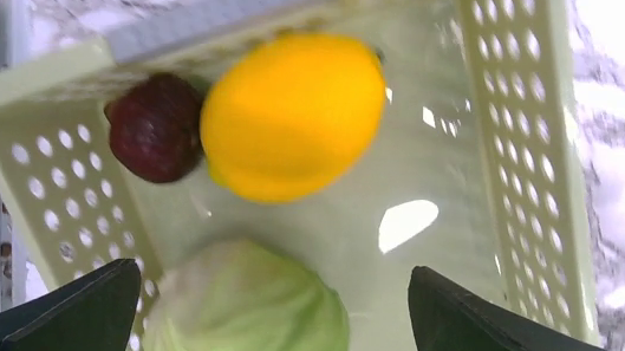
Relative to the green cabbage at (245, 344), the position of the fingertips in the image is higher.
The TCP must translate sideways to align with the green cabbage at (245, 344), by 12 mm left.
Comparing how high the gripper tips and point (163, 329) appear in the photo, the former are higher.
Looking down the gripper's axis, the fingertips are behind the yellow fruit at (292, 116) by 67 mm.
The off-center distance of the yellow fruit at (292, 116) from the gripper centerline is 8 mm right.
